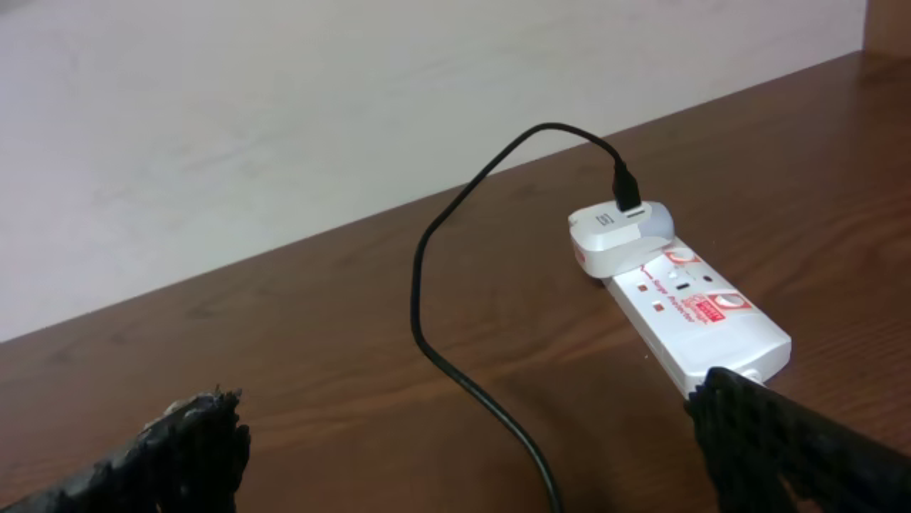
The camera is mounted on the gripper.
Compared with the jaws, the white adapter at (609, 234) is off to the right.
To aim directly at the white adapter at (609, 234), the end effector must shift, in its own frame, down.
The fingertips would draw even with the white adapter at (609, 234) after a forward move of 22.9 cm.
